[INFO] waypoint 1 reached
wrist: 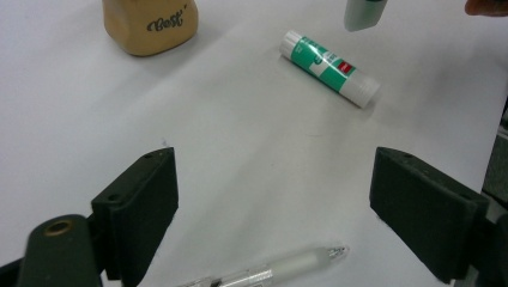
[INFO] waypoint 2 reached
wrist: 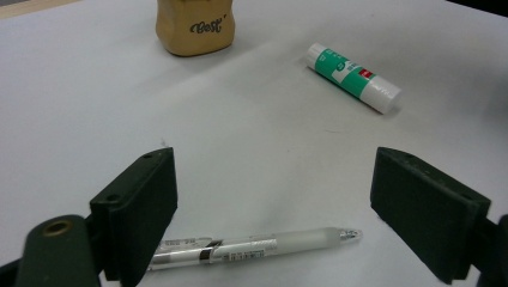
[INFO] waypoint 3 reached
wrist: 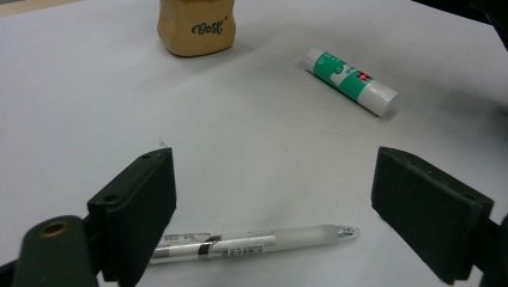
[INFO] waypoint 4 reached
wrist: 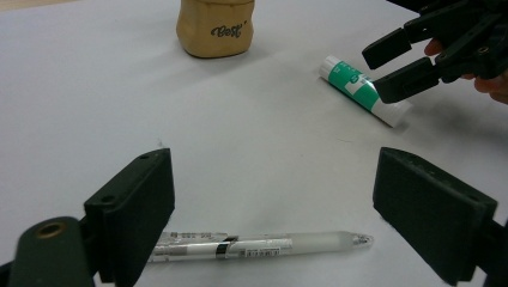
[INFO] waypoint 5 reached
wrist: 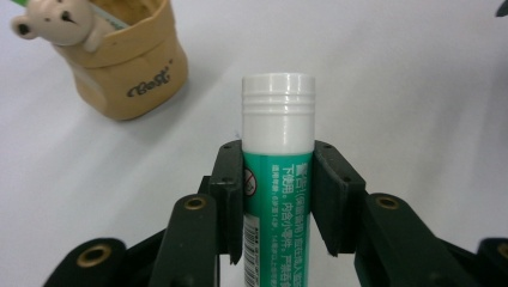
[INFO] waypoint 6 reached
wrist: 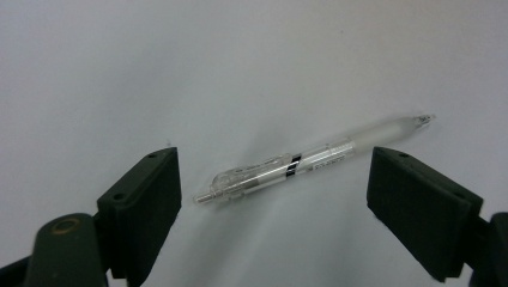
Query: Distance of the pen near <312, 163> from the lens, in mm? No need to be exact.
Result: 149 mm
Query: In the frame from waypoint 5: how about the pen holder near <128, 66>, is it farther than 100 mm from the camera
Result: yes
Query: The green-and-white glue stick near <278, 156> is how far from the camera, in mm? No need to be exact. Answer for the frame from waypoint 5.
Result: 74 mm
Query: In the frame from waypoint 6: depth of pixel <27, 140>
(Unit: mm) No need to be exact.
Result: 157 mm
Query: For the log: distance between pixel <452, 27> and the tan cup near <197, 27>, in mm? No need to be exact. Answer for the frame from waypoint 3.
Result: 407 mm
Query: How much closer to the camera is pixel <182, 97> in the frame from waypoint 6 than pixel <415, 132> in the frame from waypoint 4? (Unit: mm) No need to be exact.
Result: 85 mm
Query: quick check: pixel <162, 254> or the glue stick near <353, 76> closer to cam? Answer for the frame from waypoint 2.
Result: pixel <162, 254>
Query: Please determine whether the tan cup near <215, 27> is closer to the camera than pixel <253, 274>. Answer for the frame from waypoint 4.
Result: no
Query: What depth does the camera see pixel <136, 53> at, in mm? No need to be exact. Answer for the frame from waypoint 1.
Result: 234 mm
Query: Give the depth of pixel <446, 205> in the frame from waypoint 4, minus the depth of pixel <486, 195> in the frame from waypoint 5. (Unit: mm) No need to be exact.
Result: -126 mm
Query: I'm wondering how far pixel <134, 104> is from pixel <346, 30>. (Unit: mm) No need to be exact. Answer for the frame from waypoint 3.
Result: 301 mm
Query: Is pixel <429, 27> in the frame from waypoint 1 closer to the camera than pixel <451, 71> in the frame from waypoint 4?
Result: no
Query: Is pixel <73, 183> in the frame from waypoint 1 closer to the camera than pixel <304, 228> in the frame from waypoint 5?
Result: no
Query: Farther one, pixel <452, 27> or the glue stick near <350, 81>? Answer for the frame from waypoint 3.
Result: pixel <452, 27>
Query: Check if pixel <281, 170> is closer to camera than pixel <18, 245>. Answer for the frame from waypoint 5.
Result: yes
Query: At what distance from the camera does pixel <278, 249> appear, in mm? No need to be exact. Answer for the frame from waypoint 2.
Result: 148 mm
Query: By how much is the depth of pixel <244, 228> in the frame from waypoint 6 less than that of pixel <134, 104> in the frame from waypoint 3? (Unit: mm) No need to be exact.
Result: 75 mm
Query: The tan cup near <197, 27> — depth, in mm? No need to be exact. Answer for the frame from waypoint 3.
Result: 255 mm
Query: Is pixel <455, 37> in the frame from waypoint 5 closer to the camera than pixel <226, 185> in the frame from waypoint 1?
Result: no
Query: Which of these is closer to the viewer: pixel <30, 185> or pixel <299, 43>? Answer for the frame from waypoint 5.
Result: pixel <30, 185>
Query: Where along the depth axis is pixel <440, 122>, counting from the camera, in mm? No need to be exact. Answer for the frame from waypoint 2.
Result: 238 mm
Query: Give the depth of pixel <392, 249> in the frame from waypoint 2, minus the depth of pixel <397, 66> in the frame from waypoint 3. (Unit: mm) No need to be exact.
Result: -152 mm
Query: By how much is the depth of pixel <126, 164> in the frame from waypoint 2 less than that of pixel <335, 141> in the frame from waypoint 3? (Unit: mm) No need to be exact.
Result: 33 mm
